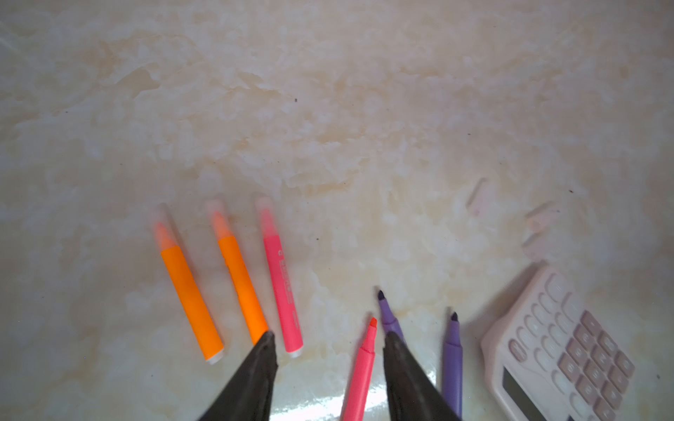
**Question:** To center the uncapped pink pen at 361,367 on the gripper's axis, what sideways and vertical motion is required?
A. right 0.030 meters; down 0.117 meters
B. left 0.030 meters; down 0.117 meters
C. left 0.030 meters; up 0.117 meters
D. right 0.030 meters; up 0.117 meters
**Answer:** A

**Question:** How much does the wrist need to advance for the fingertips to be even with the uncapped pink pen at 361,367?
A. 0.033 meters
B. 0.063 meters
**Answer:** B

